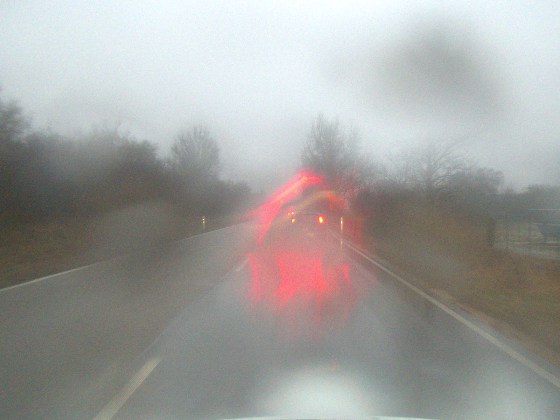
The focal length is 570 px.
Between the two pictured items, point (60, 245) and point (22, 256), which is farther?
point (60, 245)

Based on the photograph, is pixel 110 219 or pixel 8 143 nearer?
pixel 8 143

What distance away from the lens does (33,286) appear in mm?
11150

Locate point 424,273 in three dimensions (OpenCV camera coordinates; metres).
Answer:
(3.53, 1.47, 13.63)

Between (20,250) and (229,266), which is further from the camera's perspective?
(20,250)

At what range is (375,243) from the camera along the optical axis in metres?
24.3

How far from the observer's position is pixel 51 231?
2150 centimetres

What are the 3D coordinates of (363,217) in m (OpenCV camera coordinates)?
(7.02, 0.62, 46.96)

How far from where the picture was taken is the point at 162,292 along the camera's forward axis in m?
10.4

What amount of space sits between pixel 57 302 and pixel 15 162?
1359 centimetres

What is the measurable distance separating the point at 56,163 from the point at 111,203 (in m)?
6.15

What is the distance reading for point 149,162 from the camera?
39.5 m

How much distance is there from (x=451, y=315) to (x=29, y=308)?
21.0 feet

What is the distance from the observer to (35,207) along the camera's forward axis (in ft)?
70.7

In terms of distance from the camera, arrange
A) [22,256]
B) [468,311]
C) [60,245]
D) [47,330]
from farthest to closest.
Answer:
[60,245] → [22,256] → [468,311] → [47,330]

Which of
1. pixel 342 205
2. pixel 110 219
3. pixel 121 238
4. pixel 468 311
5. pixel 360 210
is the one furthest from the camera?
pixel 360 210

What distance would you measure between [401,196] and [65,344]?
33.9 meters

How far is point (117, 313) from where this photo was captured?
8.30 meters

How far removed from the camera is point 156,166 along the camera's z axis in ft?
138

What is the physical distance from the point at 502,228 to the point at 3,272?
1674cm

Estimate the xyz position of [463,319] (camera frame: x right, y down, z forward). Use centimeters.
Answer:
(264, 149, 801)

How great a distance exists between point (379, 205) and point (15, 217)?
22.8 meters

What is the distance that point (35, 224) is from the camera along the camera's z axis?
21415 mm
